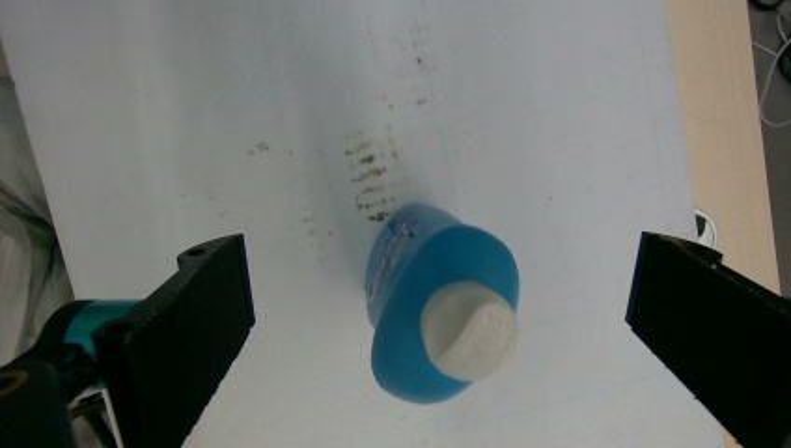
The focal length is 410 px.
To grasp the white cap near x=469, y=320, what opening width is needed in millimeters? Use a full sentence.
Answer:
The span of the white cap near x=469, y=320 from edge to edge is 32 mm.
How far into the scene is the white cap near x=469, y=320, counting from the camera in millimeters? Use a full sentence.
Answer:
The camera sees the white cap near x=469, y=320 at a depth of 128 mm.
depth from camera for the bottle near x=443, y=275
(in millimeters) Use a full sentence.
Answer:
The image puts the bottle near x=443, y=275 at a depth of 151 mm.
